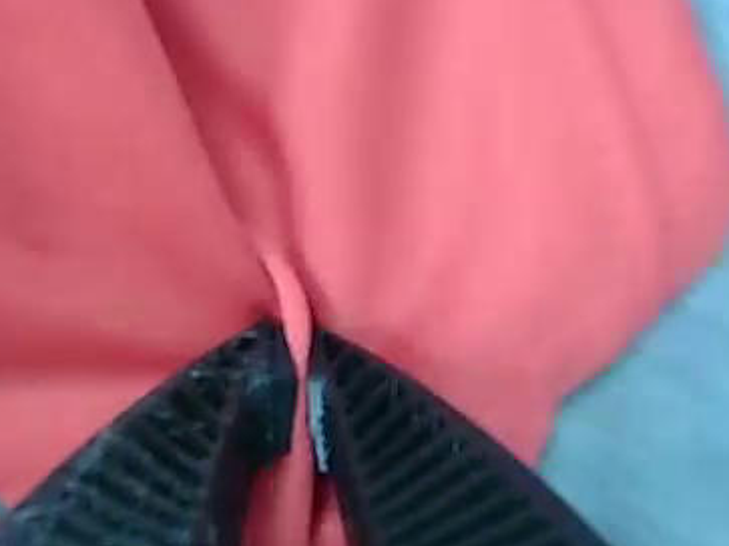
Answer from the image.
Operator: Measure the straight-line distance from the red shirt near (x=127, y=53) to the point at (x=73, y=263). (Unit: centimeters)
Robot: 2.9 centimeters
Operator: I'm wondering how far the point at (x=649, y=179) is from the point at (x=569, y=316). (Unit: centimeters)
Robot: 2.1 centimeters
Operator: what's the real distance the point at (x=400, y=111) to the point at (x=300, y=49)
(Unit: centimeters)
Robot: 1.5 centimeters
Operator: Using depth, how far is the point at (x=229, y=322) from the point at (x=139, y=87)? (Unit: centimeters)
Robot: 3.4 centimeters
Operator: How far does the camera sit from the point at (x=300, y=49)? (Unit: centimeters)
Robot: 11.5 centimeters
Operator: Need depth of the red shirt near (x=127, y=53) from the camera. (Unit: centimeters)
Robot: 11.5 centimeters
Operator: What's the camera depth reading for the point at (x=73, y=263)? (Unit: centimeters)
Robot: 12.3 centimeters
